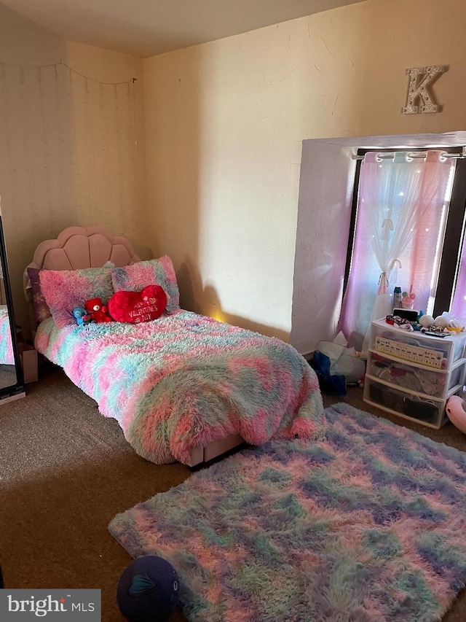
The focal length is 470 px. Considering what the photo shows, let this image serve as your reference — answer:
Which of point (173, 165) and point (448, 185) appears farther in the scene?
point (173, 165)

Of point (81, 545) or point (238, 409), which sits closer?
point (81, 545)

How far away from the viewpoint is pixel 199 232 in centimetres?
379

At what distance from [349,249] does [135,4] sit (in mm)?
2173

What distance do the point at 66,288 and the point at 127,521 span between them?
1.76 m

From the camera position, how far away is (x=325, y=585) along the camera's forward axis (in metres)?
1.68

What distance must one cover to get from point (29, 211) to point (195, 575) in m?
2.76

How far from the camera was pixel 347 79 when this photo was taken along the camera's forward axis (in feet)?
8.67

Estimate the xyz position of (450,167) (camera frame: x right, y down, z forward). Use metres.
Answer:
(1.40, -0.92, 3.05)

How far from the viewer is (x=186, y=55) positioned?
11.6 feet

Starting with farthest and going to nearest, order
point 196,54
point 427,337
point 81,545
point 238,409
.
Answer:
point 196,54, point 427,337, point 238,409, point 81,545

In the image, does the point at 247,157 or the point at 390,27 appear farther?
the point at 247,157

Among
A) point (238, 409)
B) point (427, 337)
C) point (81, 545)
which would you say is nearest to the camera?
point (81, 545)

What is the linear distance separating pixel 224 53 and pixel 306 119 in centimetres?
86

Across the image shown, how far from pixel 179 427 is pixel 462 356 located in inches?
72.6

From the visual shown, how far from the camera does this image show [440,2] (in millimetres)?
2217

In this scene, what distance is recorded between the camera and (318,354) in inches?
134

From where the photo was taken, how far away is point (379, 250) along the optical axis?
136 inches

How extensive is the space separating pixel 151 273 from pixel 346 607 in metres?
2.52

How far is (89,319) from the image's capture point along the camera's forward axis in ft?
10.4

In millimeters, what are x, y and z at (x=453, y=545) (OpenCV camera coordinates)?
(880, 931, 1885)

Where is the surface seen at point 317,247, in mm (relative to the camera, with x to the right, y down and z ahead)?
(598, -451, 3367)

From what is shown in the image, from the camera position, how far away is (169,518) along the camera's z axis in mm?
1990
